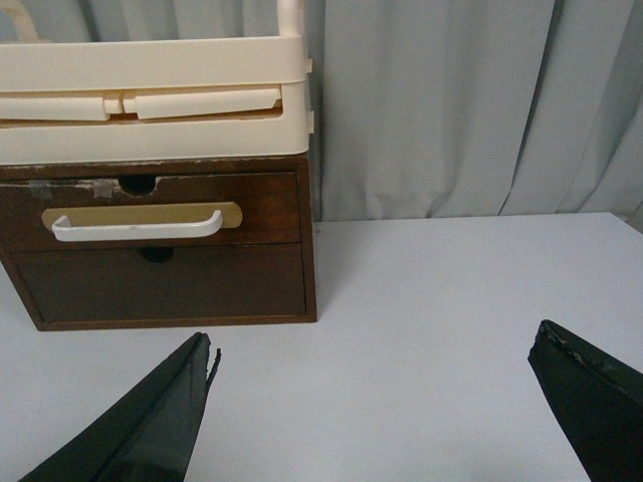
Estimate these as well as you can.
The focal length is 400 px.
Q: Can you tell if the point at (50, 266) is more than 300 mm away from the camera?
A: Yes.
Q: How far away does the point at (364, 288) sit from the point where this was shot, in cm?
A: That's 56.7 cm.
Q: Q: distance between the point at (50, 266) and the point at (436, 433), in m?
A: Roughly 0.446 m in a straight line.
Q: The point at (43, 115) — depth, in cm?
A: Somewhere near 35.8 cm.
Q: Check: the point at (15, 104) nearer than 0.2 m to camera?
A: No.
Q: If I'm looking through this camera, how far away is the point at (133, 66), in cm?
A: Estimated at 32.6 cm.
